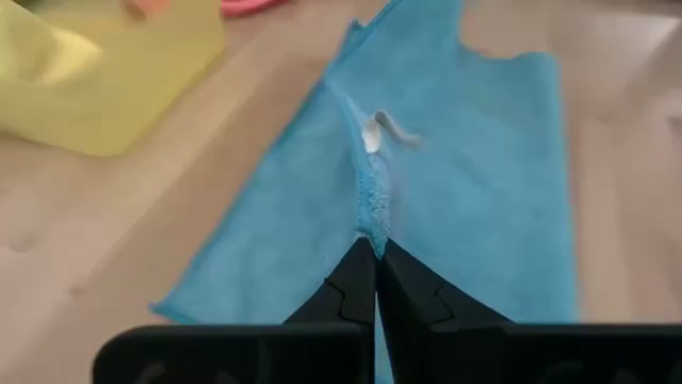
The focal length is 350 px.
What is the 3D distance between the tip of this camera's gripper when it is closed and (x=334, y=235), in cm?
10.0

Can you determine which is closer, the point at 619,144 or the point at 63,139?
the point at 63,139

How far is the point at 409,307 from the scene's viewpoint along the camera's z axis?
2.67 inches

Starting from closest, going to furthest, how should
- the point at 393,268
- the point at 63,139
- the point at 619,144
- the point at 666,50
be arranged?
the point at 393,268
the point at 63,139
the point at 619,144
the point at 666,50

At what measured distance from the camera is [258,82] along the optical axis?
0.302 metres

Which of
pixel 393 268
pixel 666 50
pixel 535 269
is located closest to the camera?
pixel 393 268

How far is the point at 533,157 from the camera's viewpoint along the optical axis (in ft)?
0.805

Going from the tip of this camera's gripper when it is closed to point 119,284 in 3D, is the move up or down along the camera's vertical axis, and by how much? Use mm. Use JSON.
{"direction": "down", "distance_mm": 30}

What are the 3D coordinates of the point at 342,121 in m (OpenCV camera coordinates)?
(-0.001, -0.057, 0.265)

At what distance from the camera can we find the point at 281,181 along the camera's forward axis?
0.764 feet

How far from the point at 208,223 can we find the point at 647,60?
42.9cm

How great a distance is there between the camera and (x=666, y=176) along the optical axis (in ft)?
0.799

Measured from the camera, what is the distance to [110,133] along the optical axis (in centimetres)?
23.7

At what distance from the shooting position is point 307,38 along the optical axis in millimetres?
347

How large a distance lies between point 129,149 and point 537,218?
0.285 m

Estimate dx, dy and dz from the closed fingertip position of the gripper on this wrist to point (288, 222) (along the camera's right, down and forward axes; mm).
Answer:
(-45, -2, 105)

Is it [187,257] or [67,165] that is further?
[67,165]

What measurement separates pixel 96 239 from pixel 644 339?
9.71 inches

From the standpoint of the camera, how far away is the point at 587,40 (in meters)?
0.356

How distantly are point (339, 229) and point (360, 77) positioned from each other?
5.55 inches

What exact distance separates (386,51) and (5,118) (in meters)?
0.283

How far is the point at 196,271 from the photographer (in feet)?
0.635

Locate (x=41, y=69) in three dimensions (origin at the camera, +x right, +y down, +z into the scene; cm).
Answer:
(-23.5, -9.7, 26.5)

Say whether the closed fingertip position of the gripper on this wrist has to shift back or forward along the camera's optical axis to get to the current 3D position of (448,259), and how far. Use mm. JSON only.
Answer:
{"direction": "forward", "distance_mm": 89}

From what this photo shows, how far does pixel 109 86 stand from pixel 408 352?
24.9cm

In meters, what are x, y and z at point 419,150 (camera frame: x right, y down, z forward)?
(0.054, -0.032, 0.246)

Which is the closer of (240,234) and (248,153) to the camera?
(240,234)
